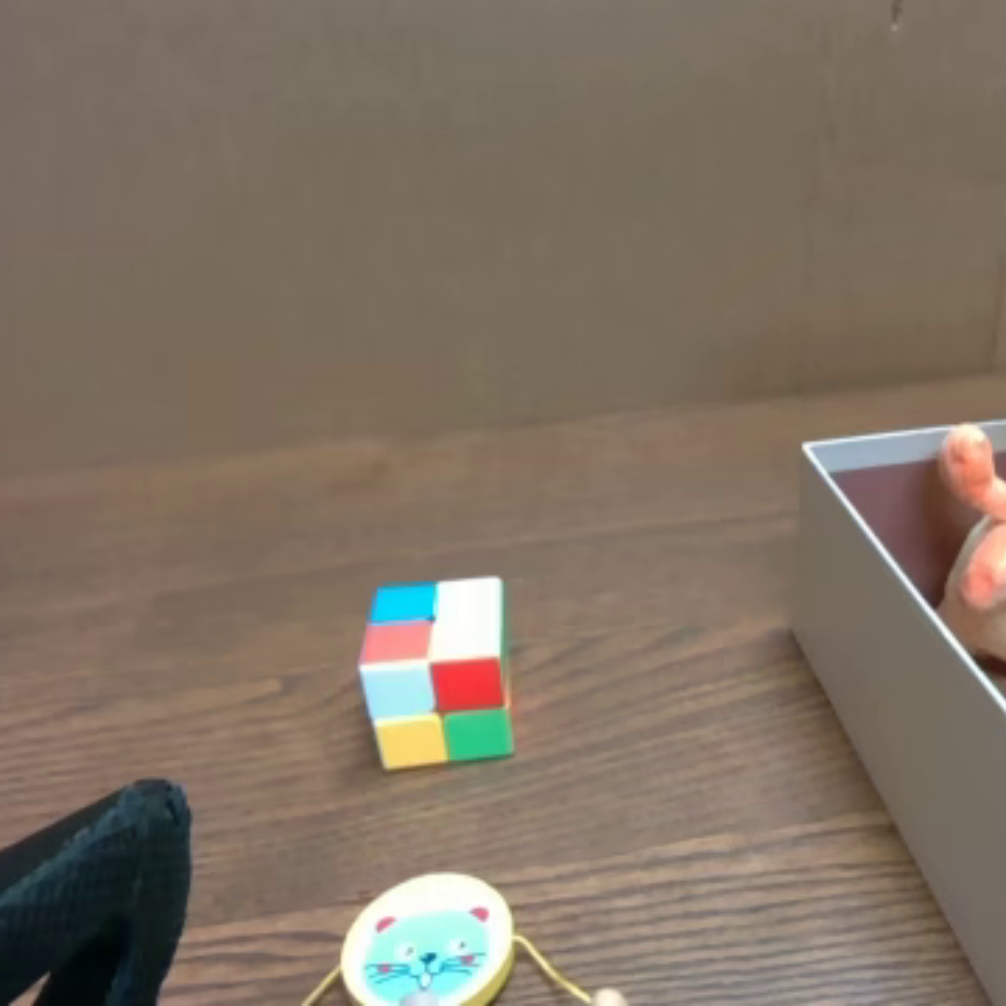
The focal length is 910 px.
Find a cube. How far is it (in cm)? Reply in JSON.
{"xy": [431, 641], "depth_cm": 32.4}
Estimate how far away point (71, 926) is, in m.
0.076
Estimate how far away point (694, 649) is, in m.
0.395
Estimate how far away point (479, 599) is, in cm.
34.6
